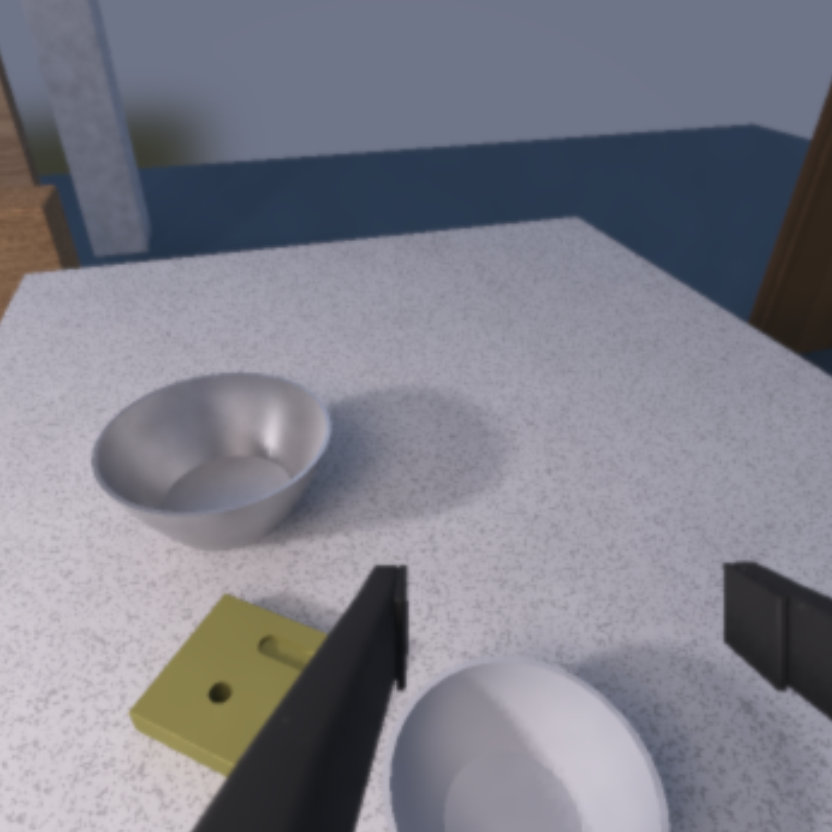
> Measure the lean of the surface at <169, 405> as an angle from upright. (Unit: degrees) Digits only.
21
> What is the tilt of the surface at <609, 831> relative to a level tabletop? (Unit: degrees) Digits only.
46
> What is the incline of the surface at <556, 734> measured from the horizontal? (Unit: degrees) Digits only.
48
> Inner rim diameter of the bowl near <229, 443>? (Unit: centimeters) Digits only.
13
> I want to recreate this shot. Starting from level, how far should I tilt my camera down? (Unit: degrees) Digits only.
36
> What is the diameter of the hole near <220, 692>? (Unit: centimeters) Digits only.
1
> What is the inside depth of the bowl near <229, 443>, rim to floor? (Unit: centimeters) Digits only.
5
